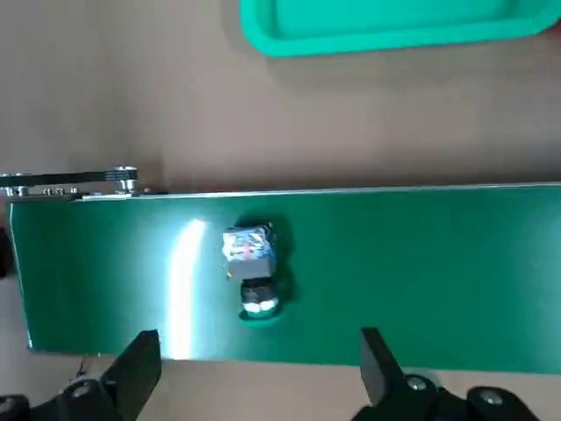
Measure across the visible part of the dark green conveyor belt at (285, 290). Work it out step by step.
True span ≈ 14.7 cm
Opposite edges: (285, 194), (285, 361)
Span in the image = 361 − 194 = 167 px
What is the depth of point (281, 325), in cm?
29.2
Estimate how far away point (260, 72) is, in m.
0.332
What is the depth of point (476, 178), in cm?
31.7
